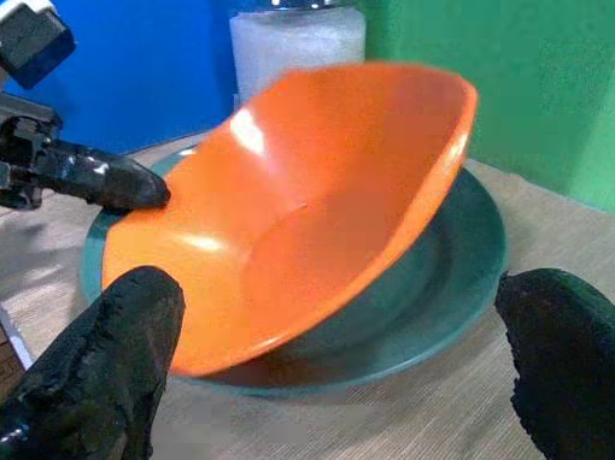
[request] What depth would a depth sensor at the camera report for the bowl at (308,214)?
[reply] about 30.1 cm
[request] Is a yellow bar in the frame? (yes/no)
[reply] no
